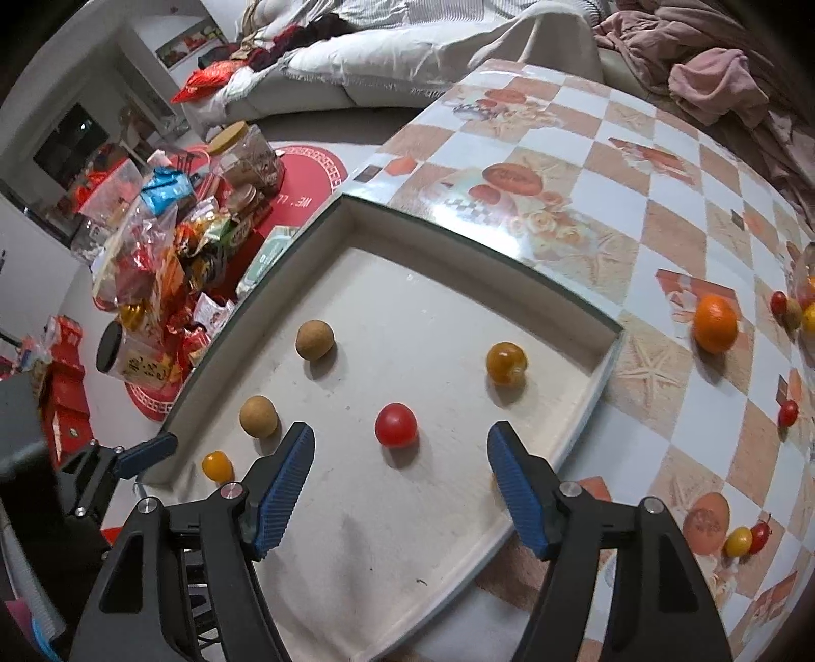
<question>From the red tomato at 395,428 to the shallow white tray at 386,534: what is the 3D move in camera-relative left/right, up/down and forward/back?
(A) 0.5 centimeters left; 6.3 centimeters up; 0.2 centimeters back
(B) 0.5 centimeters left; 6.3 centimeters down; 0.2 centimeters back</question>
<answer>B</answer>
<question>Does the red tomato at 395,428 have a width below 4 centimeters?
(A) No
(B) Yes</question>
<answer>B</answer>
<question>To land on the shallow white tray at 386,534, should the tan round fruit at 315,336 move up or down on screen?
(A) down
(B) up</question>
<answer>A</answer>
